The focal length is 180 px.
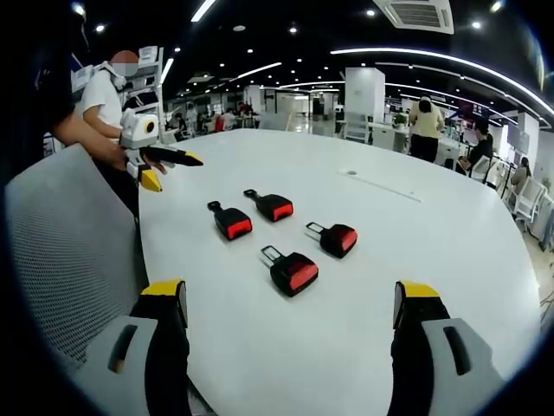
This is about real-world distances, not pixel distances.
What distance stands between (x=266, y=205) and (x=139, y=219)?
342mm

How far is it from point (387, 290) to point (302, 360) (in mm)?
151

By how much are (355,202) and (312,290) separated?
0.283 m

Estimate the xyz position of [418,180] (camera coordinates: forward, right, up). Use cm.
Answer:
(60.2, 55.5, 10.7)

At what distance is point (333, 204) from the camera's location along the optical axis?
0.431 metres

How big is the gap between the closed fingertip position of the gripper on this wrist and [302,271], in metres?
0.097

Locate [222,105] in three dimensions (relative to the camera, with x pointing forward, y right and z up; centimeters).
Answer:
(623.7, -241.8, 403.8)

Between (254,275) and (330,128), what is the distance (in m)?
5.896

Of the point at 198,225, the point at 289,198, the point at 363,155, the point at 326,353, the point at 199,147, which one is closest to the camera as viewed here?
the point at 326,353

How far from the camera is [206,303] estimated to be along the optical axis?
0.656 ft

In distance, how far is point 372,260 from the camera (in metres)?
0.265

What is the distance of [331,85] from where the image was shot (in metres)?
5.773

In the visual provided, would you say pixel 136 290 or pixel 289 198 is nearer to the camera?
pixel 136 290

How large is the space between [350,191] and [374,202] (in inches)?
3.30

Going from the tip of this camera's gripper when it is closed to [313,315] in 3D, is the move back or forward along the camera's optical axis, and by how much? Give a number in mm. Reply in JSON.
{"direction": "forward", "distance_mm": 66}

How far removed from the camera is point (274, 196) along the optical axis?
1.310 ft

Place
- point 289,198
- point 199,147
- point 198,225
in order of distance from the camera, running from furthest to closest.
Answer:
1. point 199,147
2. point 289,198
3. point 198,225

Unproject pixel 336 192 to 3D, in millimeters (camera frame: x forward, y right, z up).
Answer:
(488, 144, 38)

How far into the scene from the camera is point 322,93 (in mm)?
5920

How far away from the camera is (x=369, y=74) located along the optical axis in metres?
3.715

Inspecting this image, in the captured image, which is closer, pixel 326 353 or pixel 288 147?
pixel 326 353

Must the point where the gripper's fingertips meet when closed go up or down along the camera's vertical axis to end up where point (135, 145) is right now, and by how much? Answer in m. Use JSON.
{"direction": "up", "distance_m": 0.176}

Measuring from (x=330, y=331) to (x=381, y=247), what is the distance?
0.185 m

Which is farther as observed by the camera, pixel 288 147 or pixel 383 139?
pixel 383 139

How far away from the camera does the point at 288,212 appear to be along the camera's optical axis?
0.370 metres

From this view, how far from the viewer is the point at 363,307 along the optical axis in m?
0.193

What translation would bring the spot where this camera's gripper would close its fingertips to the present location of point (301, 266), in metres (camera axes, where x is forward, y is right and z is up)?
(0.098, 0.019, -0.014)
